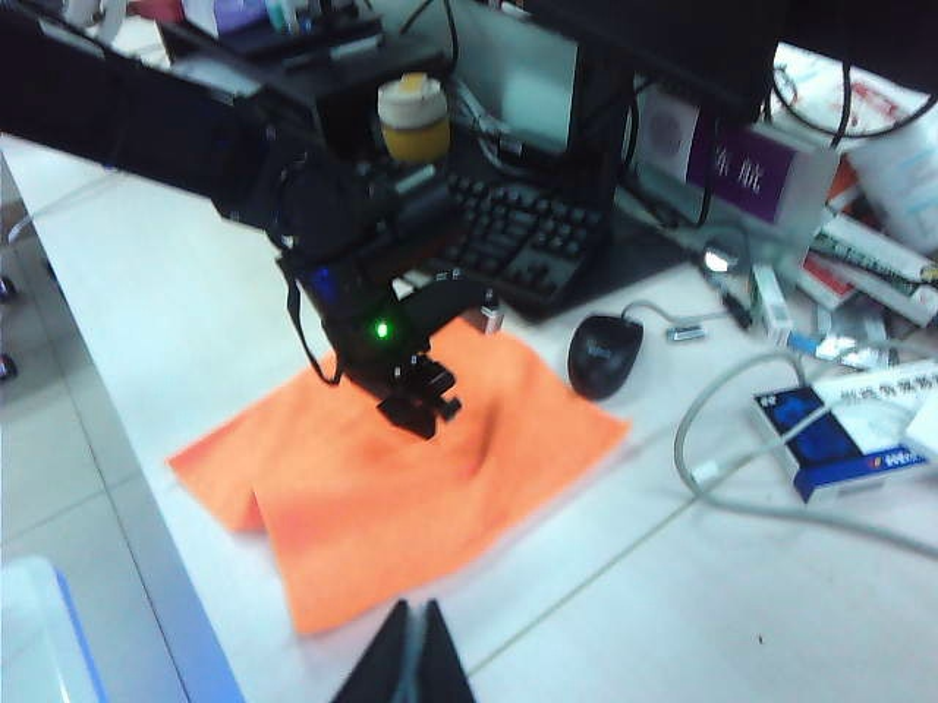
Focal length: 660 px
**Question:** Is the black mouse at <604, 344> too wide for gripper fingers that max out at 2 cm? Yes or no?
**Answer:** yes

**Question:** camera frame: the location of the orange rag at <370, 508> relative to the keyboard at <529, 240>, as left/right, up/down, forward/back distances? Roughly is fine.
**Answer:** 14 cm left, 24 cm down, 18 cm back

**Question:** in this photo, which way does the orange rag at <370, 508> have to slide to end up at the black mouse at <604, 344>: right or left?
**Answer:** right

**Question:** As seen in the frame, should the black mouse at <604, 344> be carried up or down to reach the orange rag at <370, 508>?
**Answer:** down

